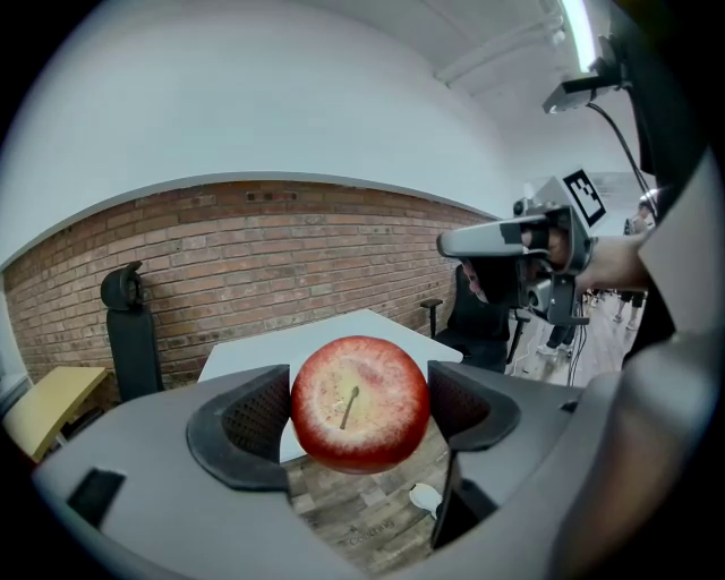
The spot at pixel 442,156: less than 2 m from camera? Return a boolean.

True

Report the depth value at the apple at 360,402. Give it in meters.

Approximately 0.078 m

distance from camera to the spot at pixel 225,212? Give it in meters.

Approximately 0.554 m

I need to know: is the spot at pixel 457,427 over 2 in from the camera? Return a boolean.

True

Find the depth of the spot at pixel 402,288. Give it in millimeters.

Approximately 1102 mm

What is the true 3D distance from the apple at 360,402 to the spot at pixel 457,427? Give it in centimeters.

Approximately 5.4 cm

